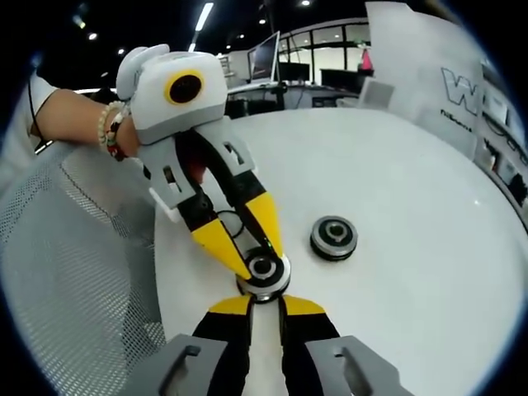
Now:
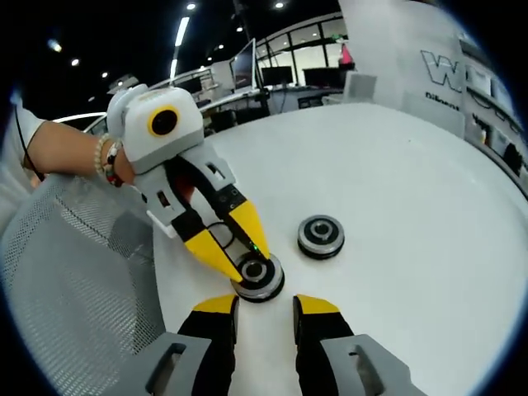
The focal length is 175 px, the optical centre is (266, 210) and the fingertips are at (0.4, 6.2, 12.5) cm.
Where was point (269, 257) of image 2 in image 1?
[282, 254]
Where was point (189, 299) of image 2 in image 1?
[188, 291]
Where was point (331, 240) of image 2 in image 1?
[344, 243]
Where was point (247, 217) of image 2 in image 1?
[264, 210]
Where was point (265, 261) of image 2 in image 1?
[276, 259]
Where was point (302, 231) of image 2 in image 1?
[316, 230]
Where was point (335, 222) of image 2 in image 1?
[349, 225]
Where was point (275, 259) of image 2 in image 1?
[285, 256]
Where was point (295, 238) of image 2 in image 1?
[308, 236]
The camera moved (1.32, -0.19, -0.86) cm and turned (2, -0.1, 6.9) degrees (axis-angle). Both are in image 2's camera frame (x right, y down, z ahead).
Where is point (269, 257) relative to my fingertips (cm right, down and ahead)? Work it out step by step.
Same point in image 1: (282, 254)
Lens distortion: small
Without the rotation = (282, 254) rotated by (-2, 0.1, -6.9) degrees = (288, 258)
Disparity in x = 288 - 269 = 19 px
Pixels from centre = 288 - 266 = 22 px
Depth = (focal length * move right - pixels from centre * move ahead) / disparity = (175 * 1.32 - 22 * (-0.86)) / 19 = (231 - (-18.92)) / 19 = 249.92 / 19 = 13.2 cm
Right of the camera ~ 0.2 cm
Down from the camera ~ 3.7 cm
Offset = (right, down, depth) - fingertips = (0.2, 3.7, 13.2) - (0.4, 6.2, 12.5) = (-0.2, -2.5, 0.7) cm
Between the fingers? no
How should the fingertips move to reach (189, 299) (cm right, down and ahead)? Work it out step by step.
Same point in image 1: (188, 291)
Lens distortion: too large to triangulate
Depth by eye ~ 13.3 cm
Right of the camera ~ -7.0 cm
Down from the camera ~ 8.1 cm
Offset = (right, down, depth) - fingertips = (-7.0, 8.1, 13.3) - (0.4, 6.2, 12.5) = (-7.4, 1.9, 0.8) cm
Between the fingers? no
